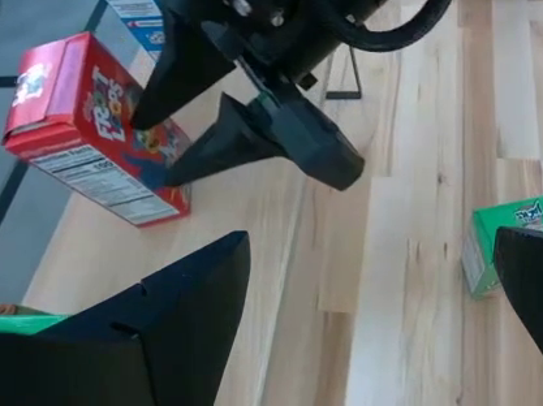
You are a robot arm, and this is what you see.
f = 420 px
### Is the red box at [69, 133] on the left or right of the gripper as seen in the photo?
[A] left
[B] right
A

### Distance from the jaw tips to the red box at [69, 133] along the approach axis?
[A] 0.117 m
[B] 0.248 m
A

